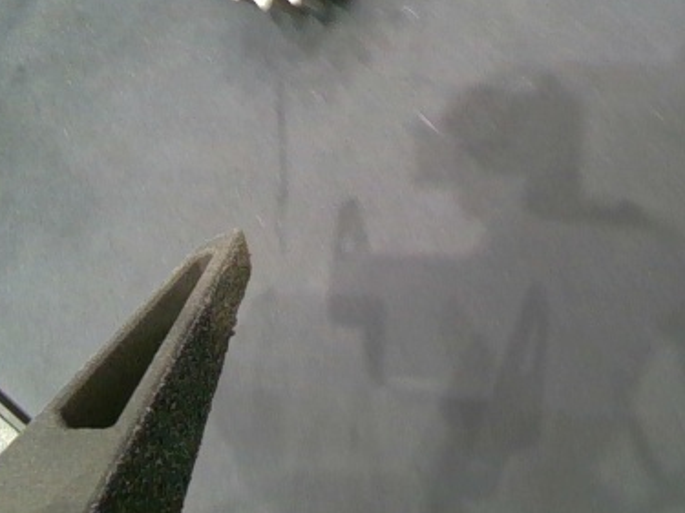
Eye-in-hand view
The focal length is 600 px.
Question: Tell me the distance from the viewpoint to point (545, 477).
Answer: approx. 0.229 m

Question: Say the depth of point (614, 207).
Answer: approx. 0.201 m

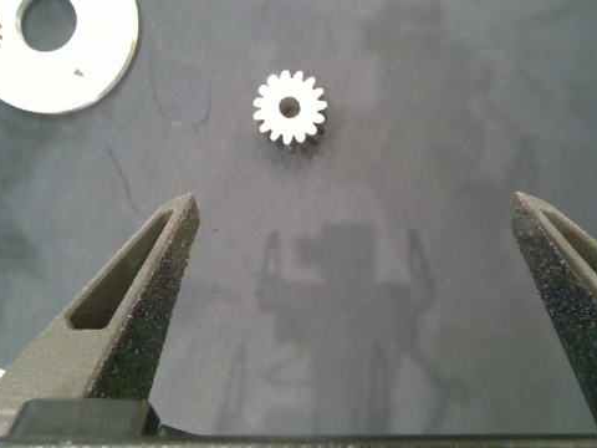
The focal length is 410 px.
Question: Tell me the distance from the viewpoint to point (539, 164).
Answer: approx. 0.289 m

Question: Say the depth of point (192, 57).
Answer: approx. 0.315 m

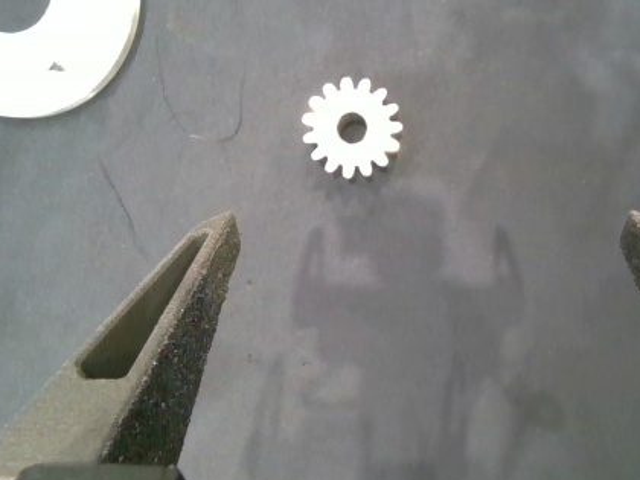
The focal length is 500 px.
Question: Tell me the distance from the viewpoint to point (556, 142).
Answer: approx. 0.262 m

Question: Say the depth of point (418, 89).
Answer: approx. 0.272 m

